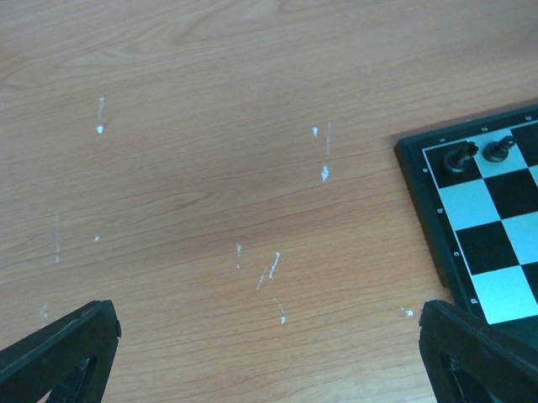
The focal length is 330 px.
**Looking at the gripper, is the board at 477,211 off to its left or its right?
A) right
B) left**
A

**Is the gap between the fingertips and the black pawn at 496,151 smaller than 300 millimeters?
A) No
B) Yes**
B

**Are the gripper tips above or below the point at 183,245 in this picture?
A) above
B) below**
B

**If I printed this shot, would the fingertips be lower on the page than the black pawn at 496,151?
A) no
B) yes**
B

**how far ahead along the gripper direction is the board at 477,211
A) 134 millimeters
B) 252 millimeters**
A

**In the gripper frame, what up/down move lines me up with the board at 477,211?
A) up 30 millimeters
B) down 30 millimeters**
B

